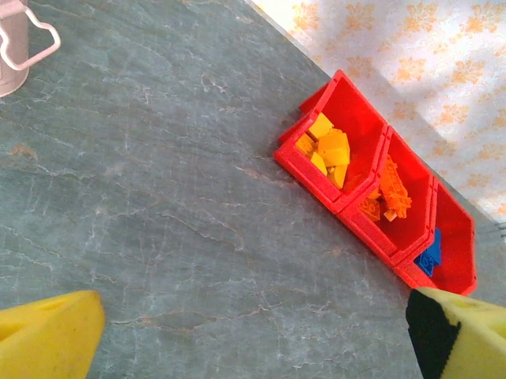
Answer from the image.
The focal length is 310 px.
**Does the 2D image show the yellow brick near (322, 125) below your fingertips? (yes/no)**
No

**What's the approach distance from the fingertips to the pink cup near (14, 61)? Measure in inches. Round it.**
7 in

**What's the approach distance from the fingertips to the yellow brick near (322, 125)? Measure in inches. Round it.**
15 in

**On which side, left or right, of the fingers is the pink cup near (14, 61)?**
Left

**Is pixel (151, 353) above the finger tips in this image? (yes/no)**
No

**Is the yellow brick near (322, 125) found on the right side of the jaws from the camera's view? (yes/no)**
Yes

